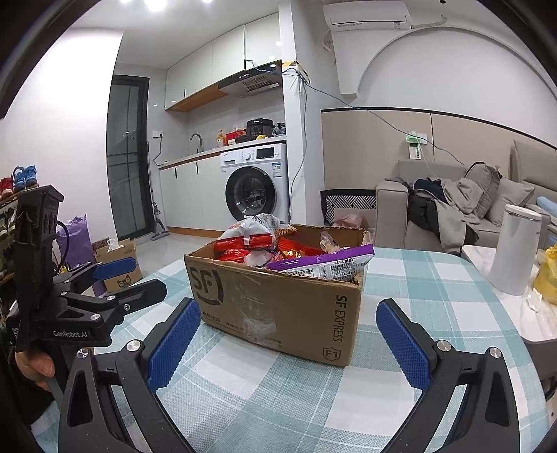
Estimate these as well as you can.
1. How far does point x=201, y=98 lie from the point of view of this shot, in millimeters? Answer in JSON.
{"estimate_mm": 2159}
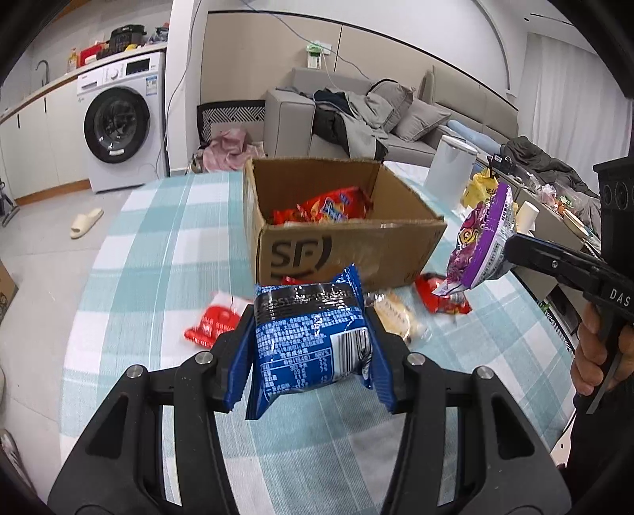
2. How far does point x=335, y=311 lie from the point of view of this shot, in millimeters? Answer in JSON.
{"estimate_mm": 101}
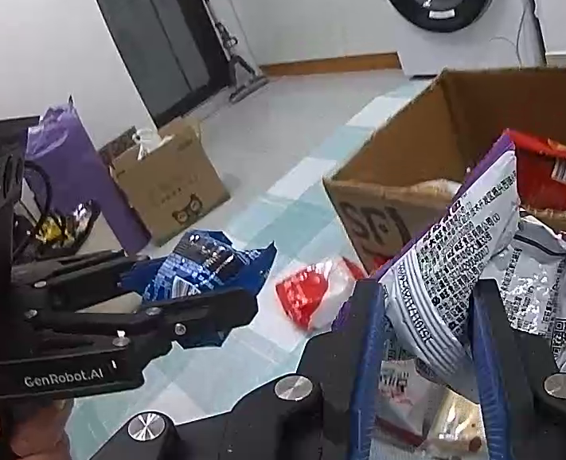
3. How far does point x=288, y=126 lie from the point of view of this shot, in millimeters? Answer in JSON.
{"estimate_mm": 2284}
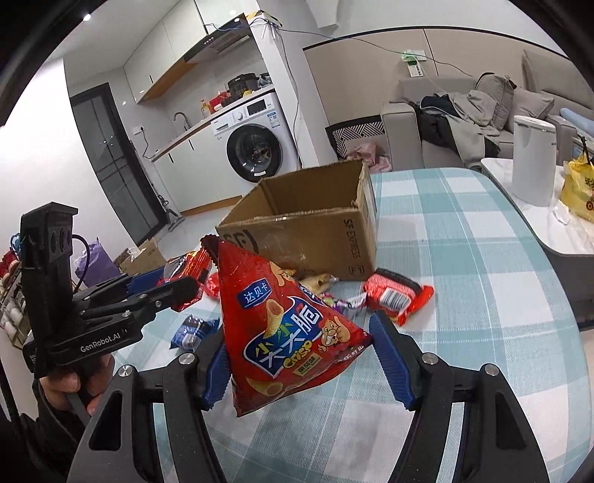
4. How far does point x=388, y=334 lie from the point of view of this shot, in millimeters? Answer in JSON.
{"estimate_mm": 90}
